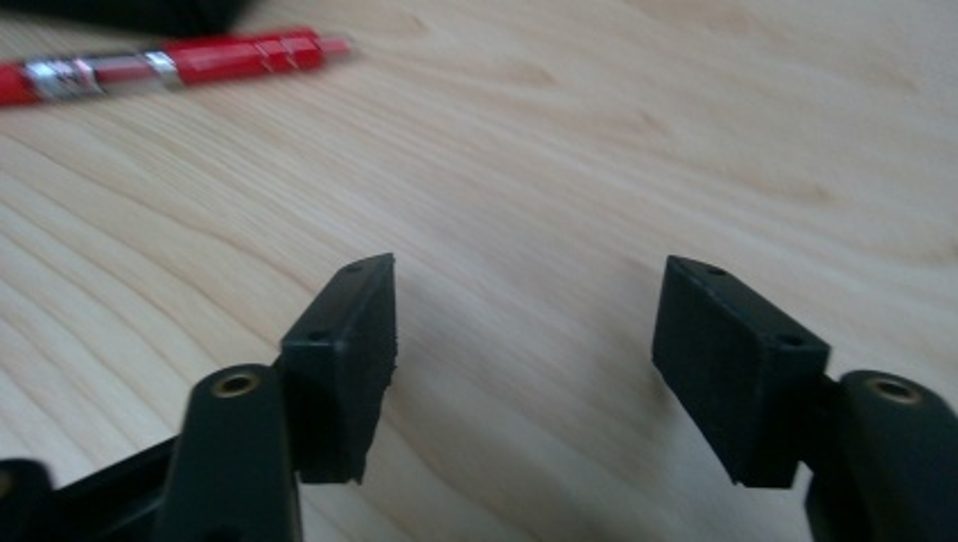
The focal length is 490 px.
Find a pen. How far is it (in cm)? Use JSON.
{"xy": [188, 62], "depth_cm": 14.9}
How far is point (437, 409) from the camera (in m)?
0.10
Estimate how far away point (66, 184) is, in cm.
13.5
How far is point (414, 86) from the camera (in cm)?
15.4
